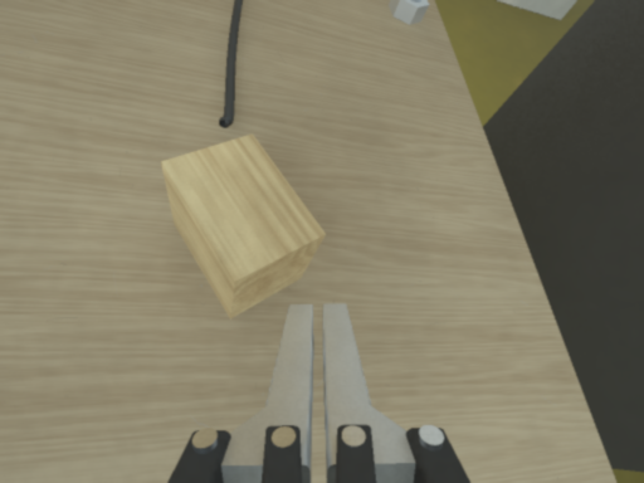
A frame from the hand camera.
1. Say the depth of the block at pixel (240, 220). [cm] Tell me briefly.
The block at pixel (240, 220) sits about 13.2 cm away.
2. For the point at (525, 336) and the nut at pixel (409, 10), whose distance to the camera is larger? Tell me briefly.
The nut at pixel (409, 10) is the farther one.
3. How much distance separates the camera from the point at (27, 199) in cm? Tell me briefly.
The point at (27, 199) sits about 16.3 cm away.
4. Less than 37 cm between the lens and the point at (564, 468)?
Yes.
5. Let me check the distance from the block at pixel (240, 220) to the nut at pixel (409, 10). [cm] Tell me briefly.
Close to 31.6 cm.
